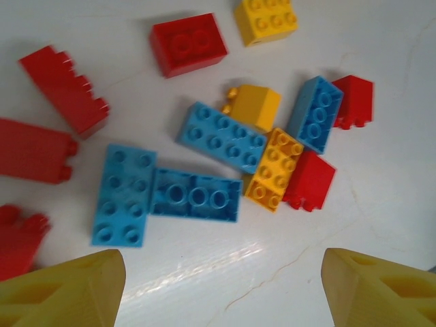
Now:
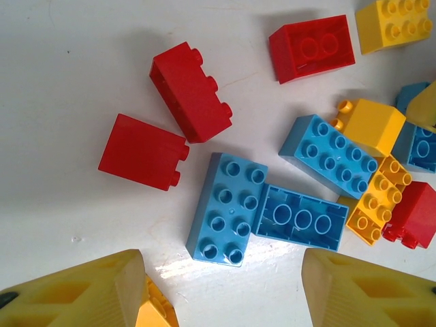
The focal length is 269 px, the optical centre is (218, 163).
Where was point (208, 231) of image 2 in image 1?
[102, 217]
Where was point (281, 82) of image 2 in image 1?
[166, 77]
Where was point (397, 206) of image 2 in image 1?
[292, 174]
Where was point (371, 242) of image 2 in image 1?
[273, 210]
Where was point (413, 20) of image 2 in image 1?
[278, 14]
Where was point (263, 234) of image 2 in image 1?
[158, 213]
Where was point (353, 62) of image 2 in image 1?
[226, 52]
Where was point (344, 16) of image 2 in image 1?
[211, 14]
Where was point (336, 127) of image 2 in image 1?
[225, 111]
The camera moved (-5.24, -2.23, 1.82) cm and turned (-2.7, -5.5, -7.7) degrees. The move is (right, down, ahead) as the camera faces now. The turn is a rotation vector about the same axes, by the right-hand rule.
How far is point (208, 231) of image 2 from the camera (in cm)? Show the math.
Same point in image 1: (102, 217)
Lens distortion: small
Without the rotation = (102, 217) rotated by (2.7, 5.5, 7.7) degrees = (127, 189)
Shift in x = 127 - 208 = -81 px
Pixels from centre = 127 - 218 = -91 px
Depth = (focal length * move right - pixels from centre * move ahead) / shift = (269 * (-5.24) - (-91) * 1.82) / (-81) = (-1409.56 - (-165.62)) / (-81) = -1243.94 / (-81) = 15.4 cm
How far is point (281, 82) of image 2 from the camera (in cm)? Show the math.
Same point in image 1: (166, 77)
Lens distortion: small
Without the rotation = (166, 77) rotated by (2.7, 5.5, 7.7) degrees = (204, 59)
Shift in x = 204 - 281 = -77 px
Pixels from centre = 204 - 218 = -14 px
Depth = (focal length * move right - pixels from centre * move ahead) / shift = (269 * (-5.24) - (-14) * 1.82) / (-77) = (-1409.56 - (-25.48)) / (-77) = -1384.08 / (-77) = 18.0 cm
